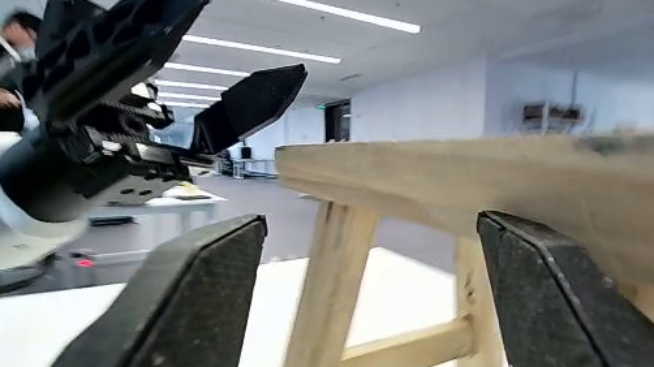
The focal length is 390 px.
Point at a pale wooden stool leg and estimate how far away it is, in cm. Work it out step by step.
Position in the image: (343, 236)
Opposite edges: (288, 346), (341, 359)
Span in the image = sqrt((341 - 288)**2 + (359 - 346)**2) = 55 px
Actual span ~ 2.7 cm
Distance from the camera = focal length * actual span / span in the image = 390 * 2.7 / 55 = 19.1 cm
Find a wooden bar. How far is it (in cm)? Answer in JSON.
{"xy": [378, 362], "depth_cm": 22.4}
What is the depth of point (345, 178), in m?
0.157
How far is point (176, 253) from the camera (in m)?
0.070
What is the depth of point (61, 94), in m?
0.162
